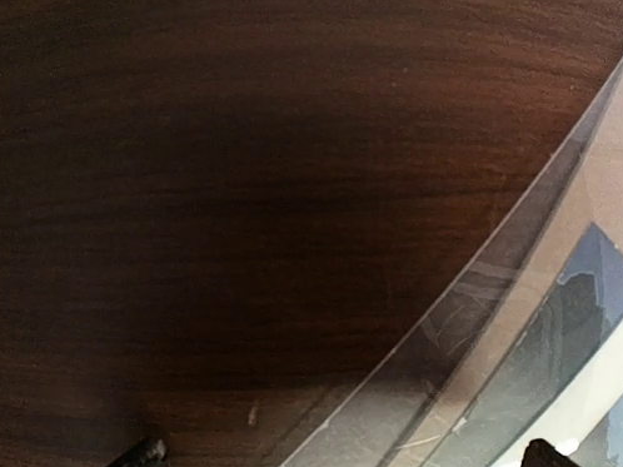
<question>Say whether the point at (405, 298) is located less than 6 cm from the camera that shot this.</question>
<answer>No</answer>
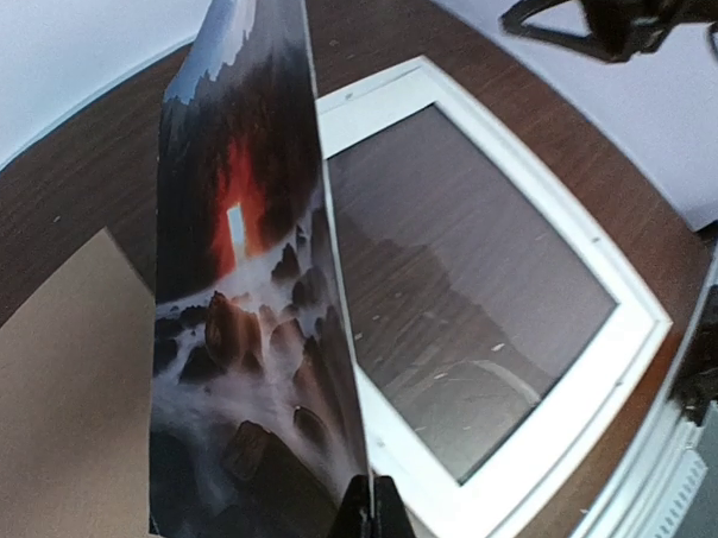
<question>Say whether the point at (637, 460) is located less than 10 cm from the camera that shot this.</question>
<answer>No</answer>
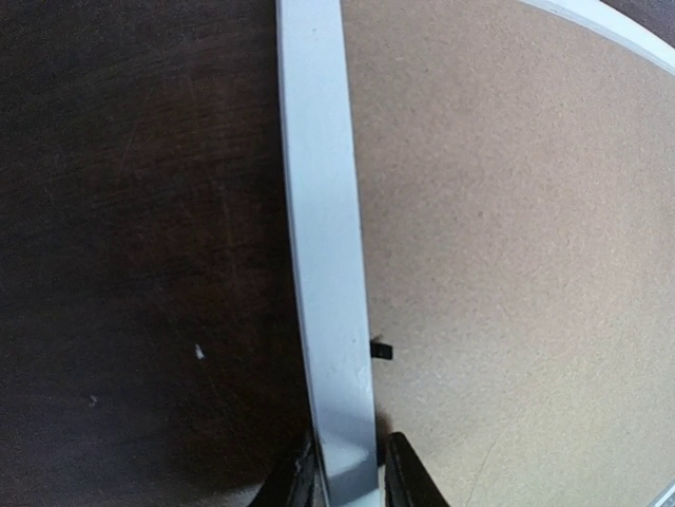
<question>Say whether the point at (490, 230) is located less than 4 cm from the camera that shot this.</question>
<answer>No</answer>
